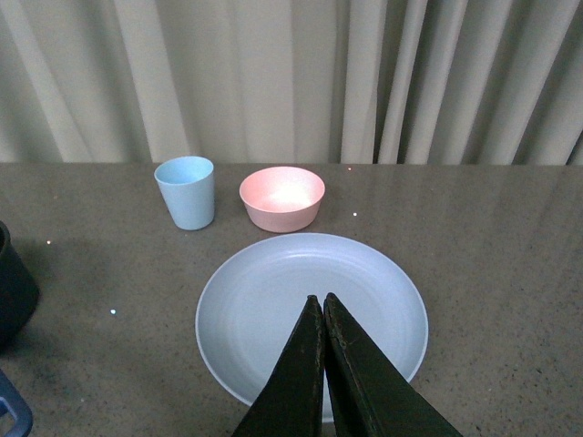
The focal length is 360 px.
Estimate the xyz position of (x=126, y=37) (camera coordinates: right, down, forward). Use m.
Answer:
(-0.251, -0.280, 0.543)

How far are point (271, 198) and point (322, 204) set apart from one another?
79 mm

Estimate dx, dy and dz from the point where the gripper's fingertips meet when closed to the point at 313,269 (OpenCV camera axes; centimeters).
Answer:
(1.8, 3.3, 33.3)

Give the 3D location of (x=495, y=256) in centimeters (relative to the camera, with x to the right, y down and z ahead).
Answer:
(26.4, 4.3, 46.7)

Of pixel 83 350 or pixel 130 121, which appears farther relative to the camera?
pixel 130 121

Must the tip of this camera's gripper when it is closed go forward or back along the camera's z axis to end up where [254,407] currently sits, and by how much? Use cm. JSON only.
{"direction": "back", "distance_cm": 3.9}

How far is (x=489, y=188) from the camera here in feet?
1.99

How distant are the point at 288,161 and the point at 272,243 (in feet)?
0.89

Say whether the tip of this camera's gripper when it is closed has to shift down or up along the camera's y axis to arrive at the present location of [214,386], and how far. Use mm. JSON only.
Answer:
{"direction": "down", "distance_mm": 126}

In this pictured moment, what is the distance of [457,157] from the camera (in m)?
0.67

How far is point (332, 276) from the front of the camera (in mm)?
425

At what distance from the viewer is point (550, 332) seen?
14.61 inches

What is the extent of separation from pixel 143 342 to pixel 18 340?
0.13m

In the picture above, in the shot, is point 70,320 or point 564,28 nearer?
point 70,320

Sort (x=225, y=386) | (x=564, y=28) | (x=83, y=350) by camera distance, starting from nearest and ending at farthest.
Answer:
(x=225, y=386) → (x=83, y=350) → (x=564, y=28)

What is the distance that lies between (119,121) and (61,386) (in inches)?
18.92

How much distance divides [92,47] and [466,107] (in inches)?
24.39

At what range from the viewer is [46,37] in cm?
54.8

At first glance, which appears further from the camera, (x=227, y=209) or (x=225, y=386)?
(x=227, y=209)

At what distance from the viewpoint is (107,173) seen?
66.0cm

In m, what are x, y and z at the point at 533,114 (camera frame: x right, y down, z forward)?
(0.426, -0.192, 0.634)

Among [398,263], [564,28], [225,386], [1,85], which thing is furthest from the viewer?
[1,85]

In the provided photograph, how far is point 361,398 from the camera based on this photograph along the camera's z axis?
64 millimetres

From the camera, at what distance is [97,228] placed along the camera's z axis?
52.3 cm

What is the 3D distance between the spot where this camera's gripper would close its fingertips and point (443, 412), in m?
0.28

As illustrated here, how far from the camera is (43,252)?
1.573ft

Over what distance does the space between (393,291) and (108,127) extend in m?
0.57
